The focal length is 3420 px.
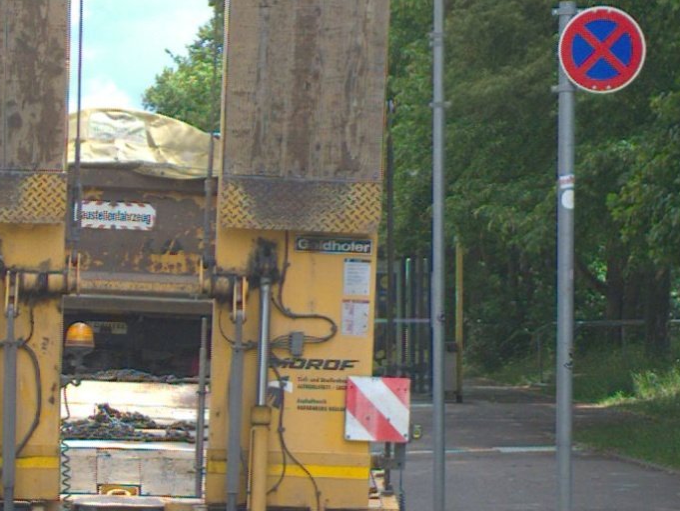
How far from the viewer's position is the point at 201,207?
83.8 feet

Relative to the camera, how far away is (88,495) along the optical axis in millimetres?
14471

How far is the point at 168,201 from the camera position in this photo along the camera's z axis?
1002 inches

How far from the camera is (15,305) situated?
14.2m

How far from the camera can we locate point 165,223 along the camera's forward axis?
2543 centimetres

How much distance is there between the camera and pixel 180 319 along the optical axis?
25.5 m

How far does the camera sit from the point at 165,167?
25438 mm
